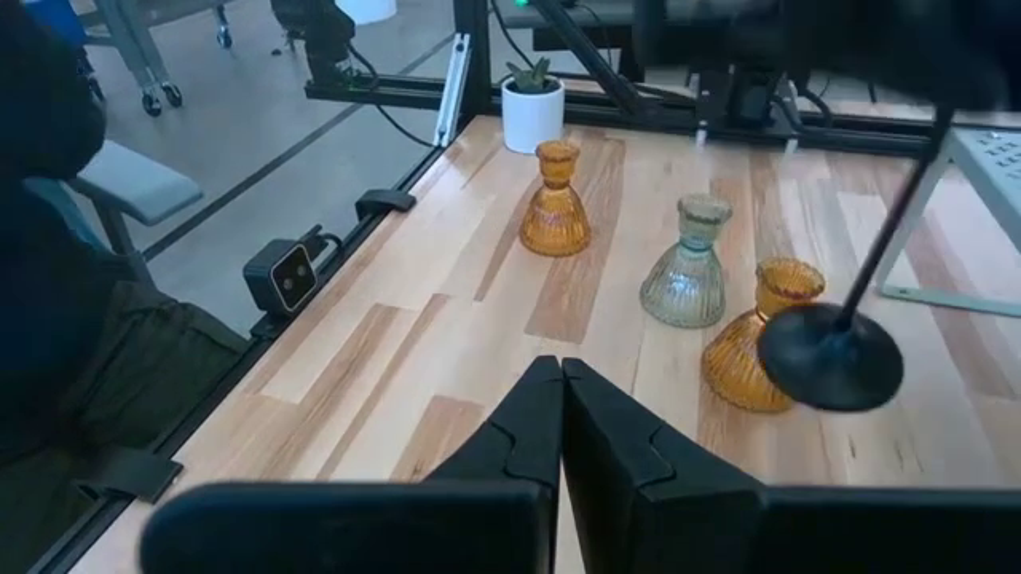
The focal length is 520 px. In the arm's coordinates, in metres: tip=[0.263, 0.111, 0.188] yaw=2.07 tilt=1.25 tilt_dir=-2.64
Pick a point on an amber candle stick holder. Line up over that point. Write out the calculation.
Amber candle stick holder: at (554, 225)
Where the gripper would land: below the image
Error right in the image ≈ 0.025 m
Error up in the image ≈ 0.328 m
Image right, in the arm's axes = (cos(yaw), sin(yaw)) = (cos(2.07), sin(2.07)) = (-0.479, 0.878)
Image up, in the arm's axes = (-sin(yaw), cos(yaw)) = (-0.878, -0.479)
Move = error right × image right + error up × image up = 0.025 × (-0.479, 0.878) + 0.328 × (-0.878, -0.479) = (-0.300, -0.135) m
New position = tip + move = (0.263, 0.111) + (-0.300, -0.135) = (-0.037, -0.024) m
Length of the move = √((-0.300)² + (-0.135)²) = 0.329 m
Already lined up (within 0.02 m)? 0.329 ≥ 0.02, so no
